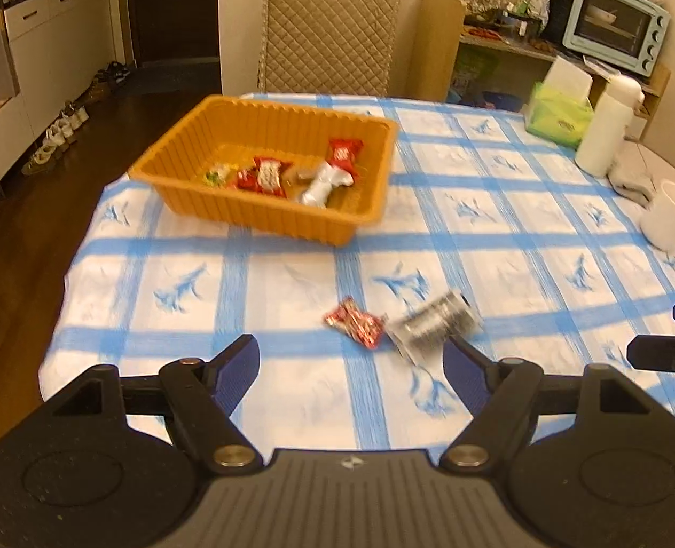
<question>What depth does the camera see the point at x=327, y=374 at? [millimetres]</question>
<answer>323</answer>
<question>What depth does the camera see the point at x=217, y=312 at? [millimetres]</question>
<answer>355</answer>
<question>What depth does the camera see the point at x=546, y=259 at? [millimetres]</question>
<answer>431</answer>
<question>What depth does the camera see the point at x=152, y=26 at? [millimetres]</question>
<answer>2447</answer>
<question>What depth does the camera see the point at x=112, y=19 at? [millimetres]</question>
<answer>2193</answer>
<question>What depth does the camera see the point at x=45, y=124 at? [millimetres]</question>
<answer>1757</answer>
